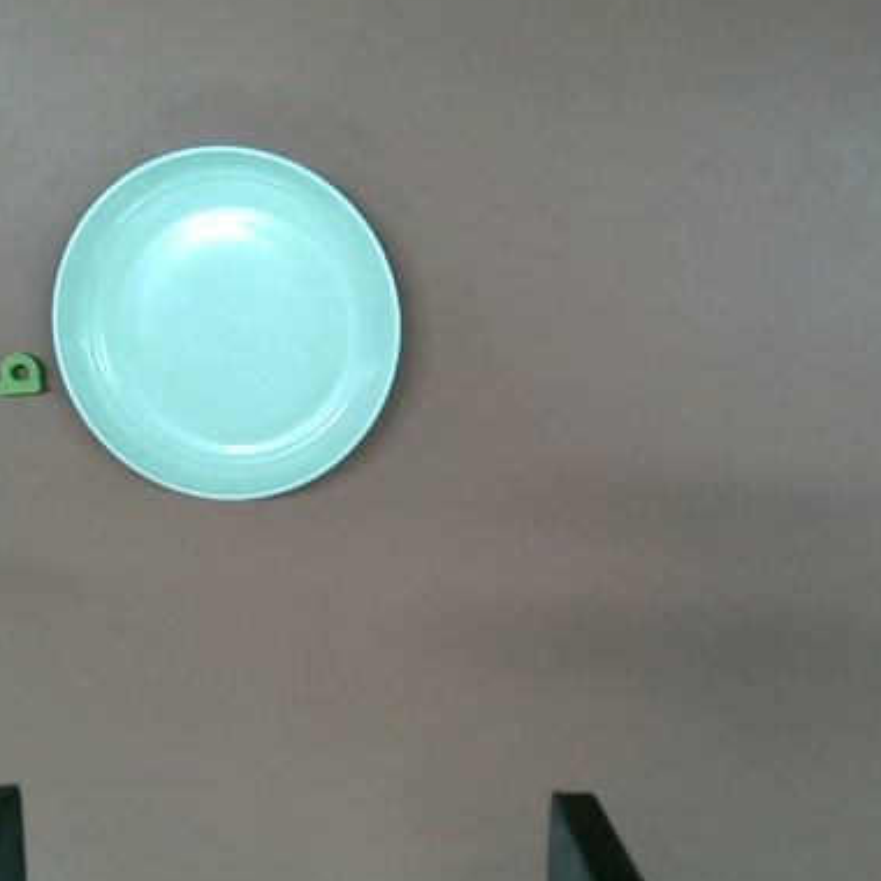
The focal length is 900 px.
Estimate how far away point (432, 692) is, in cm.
58.8
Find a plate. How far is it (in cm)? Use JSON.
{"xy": [226, 302], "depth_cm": 52.9}
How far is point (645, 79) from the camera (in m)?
0.496
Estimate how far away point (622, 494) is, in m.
0.552
